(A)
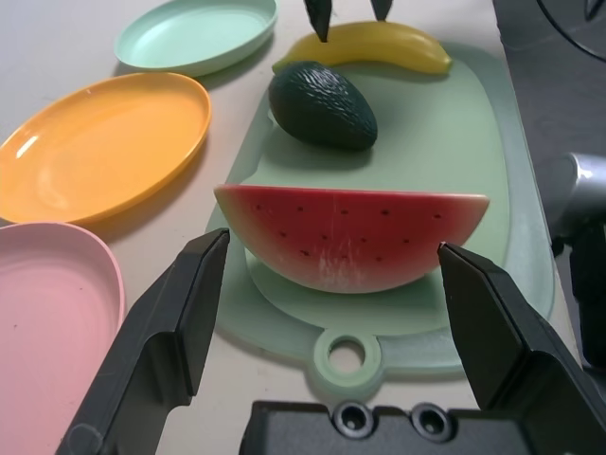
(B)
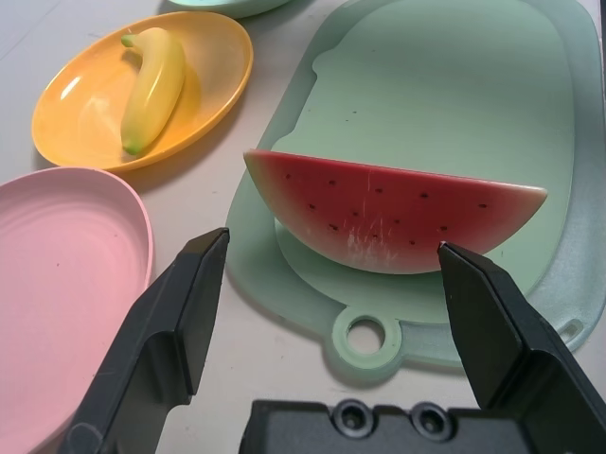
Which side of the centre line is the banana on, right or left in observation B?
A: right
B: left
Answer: B: left
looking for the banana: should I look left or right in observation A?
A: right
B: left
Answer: A: right
